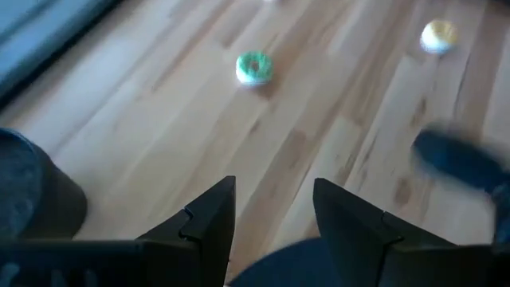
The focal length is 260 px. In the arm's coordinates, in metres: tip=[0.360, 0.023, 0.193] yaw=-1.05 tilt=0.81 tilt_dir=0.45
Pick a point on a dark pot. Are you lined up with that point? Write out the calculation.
Dark pot: at (43, 200)
Spot straight below the gripper: (253, 242)
Offset right in the image ≈ -0.169 m
Offset up in the image ≈ 0.019 m
Image right, in the arm's axes = (cos(yaw), sin(yaw)) = (cos(-1.05), sin(-1.05)) = (0.498, -0.867)
Image up, in the arm's axes = (-sin(yaw), cos(yaw)) = (0.867, 0.498)
Move = offset right × image right + offset up × image up = -0.169 × (0.498, -0.867) + 0.019 × (0.867, 0.498) = (-0.068, 0.156) m
Goal = tip + move = (0.360, 0.023) + (-0.068, 0.156) = (0.292, 0.179) m
Distance to move = √((-0.068)² + 0.156²) = 0.170 m
Lined up (within 0.02 m)? 0.170 ≥ 0.02, so no
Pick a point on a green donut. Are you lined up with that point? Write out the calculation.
Green donut: at (253, 64)
Spot straight below the gripper: (253, 242)
Offset right in the image ≈ -0.004 m
Offset up in the image ≈ 0.219 m
Image right, in the arm's axes = (cos(yaw), sin(yaw)) = (cos(-1.05), sin(-1.05)) = (0.498, -0.867)
Image up, in the arm's axes = (-sin(yaw), cos(yaw)) = (0.867, 0.498)
Move = offset right × image right + offset up × image up = -0.004 × (0.498, -0.867) + 0.219 × (0.867, 0.498) = (0.188, 0.113) m
Goal = tip + move = (0.360, 0.023) + (0.188, 0.113) = (0.548, 0.136) m
Distance to move = √(0.188² + 0.113²) = 0.219 m
Lined up (within 0.02 m)? 0.219 ≥ 0.02, so no
